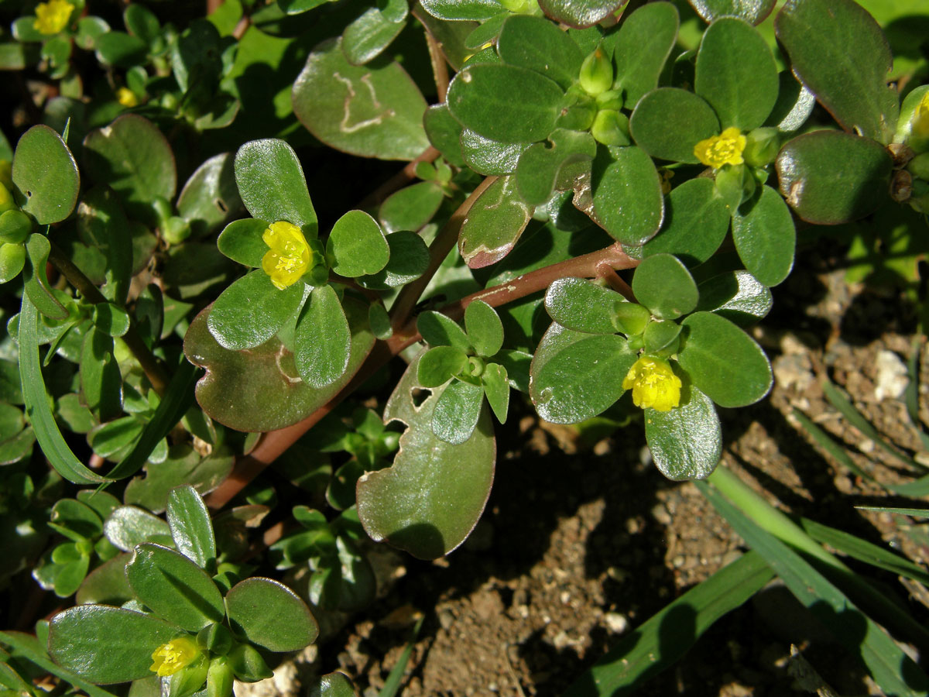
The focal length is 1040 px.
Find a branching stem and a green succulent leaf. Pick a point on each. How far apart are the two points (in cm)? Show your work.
Branching stem: pixel (128, 336), depth ≈ 12.5 cm
Green succulent leaf: pixel (426, 479), depth ≈ 12.6 cm
Difference in the image plane ≈ 4.0 cm
Depth difference = 12.6 - 12.5 = 0.1 cm
Distance = √(difference in the image plane² + depth difference²) = √(4.0² + 0.1²) = 4.0 cm
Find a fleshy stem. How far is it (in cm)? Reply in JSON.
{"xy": [395, 347], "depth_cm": 12.7}
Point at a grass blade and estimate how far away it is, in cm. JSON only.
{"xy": [42, 406], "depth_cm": 11.9}
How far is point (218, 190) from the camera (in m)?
0.141
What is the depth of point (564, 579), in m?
0.153
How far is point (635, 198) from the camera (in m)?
0.102
